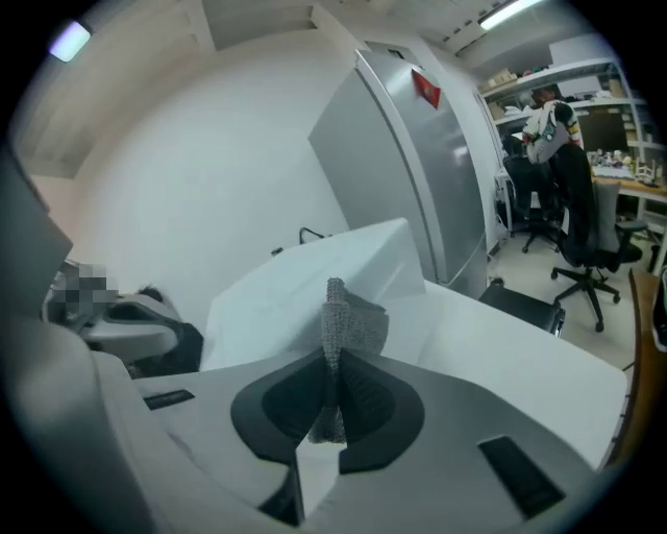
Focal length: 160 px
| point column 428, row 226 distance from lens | 540 mm. |
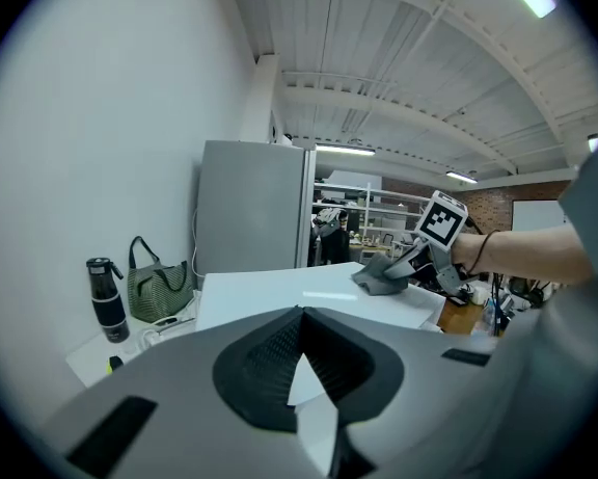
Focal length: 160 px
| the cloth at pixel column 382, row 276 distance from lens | 337 mm. |
